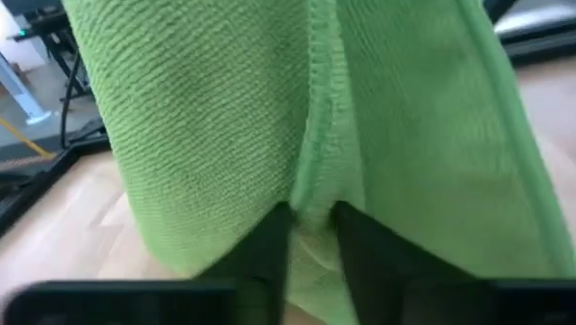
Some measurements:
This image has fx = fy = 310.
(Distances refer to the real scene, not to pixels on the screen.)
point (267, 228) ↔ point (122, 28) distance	7.1 cm
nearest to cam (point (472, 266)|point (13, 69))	point (472, 266)
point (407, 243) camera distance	7.4 cm
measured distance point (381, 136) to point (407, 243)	5.0 cm
